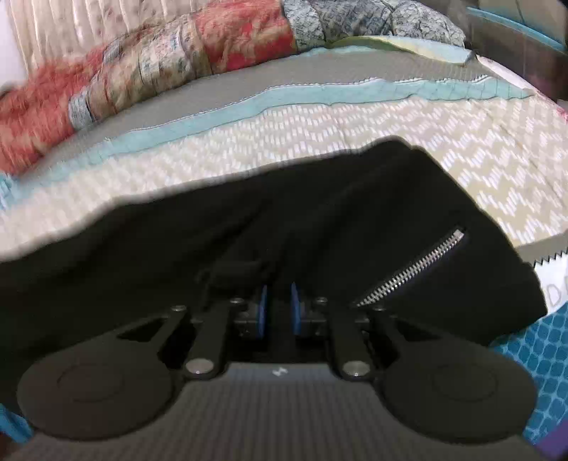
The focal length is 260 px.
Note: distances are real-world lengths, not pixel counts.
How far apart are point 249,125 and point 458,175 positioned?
0.251m

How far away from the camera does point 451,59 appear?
395 millimetres

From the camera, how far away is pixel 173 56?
512 millimetres

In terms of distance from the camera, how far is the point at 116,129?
0.463 m

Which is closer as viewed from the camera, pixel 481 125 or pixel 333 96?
pixel 481 125

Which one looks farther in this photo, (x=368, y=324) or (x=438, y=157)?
(x=438, y=157)

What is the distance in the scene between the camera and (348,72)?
40.4cm

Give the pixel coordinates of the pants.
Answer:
(320, 213)

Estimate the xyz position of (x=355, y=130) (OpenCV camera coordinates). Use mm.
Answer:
(86, -107, 267)

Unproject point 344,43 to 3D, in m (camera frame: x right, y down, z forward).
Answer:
(0.163, -0.448, 0.513)

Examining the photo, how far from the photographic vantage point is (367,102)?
12.37 inches

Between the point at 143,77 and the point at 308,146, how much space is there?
557mm

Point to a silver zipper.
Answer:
(415, 270)

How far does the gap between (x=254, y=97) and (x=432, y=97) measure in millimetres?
276

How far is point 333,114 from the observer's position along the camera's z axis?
0.300 meters

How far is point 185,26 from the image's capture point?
51.9 cm

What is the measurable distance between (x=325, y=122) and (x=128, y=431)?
31.2 cm

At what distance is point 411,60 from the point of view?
420mm

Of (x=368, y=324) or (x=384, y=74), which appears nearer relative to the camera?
(x=368, y=324)
